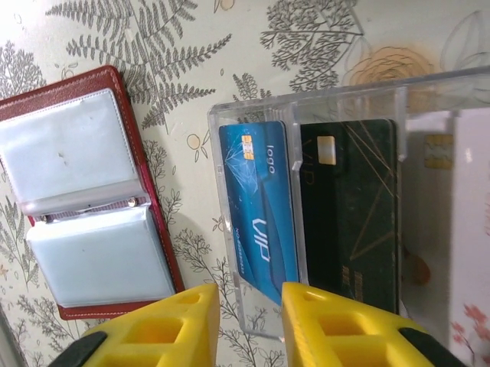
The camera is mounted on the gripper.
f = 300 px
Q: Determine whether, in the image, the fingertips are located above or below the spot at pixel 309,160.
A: Below
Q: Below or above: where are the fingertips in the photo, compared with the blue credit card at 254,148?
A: Below
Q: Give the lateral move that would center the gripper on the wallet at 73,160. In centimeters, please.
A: Left 10.6 cm
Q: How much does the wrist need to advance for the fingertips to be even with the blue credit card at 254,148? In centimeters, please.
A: 5.3 cm
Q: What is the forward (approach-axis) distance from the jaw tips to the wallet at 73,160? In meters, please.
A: 0.102 m
